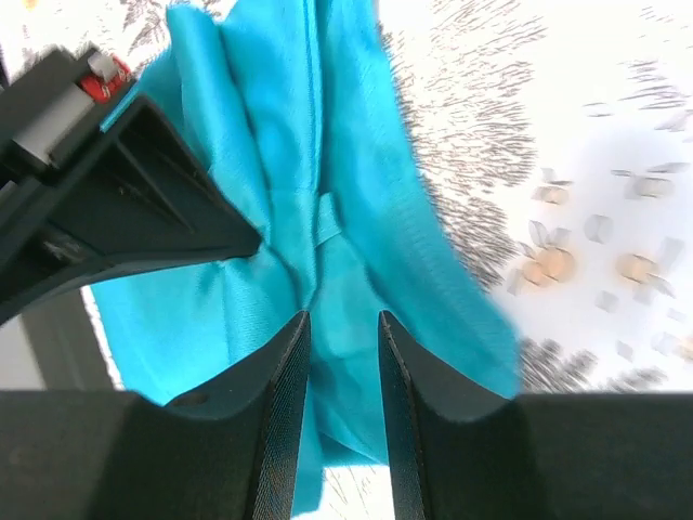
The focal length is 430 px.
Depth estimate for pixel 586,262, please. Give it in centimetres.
14.8 centimetres
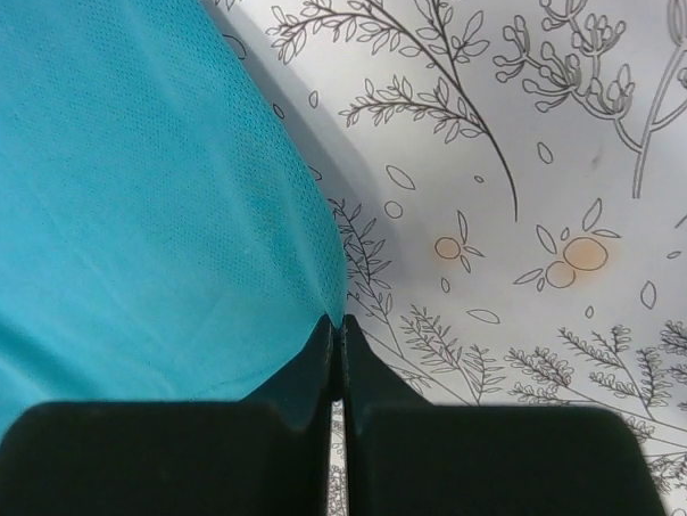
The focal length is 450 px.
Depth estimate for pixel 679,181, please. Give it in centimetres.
12.3 centimetres
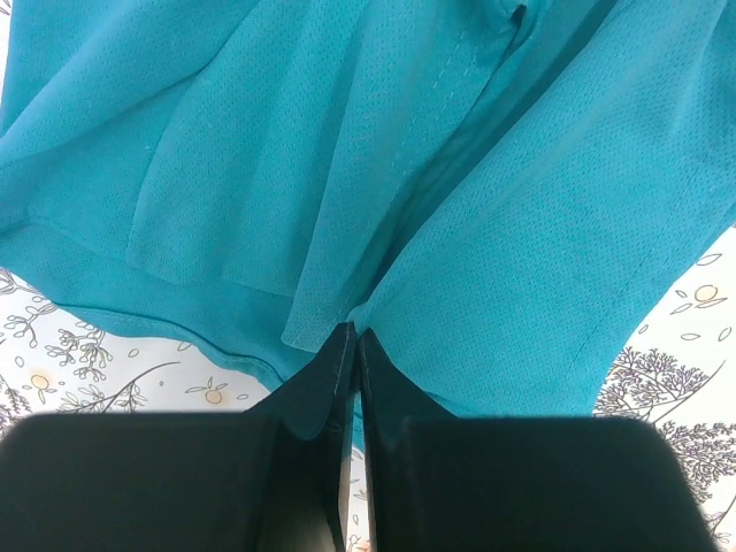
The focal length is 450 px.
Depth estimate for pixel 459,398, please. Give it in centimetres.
17.4 centimetres
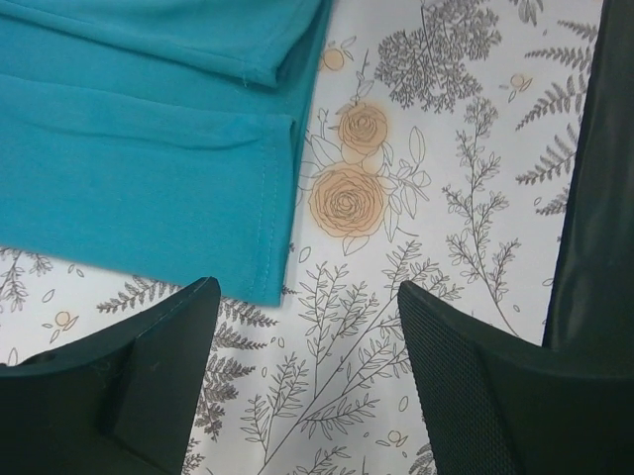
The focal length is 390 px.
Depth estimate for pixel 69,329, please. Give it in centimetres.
19.8 centimetres
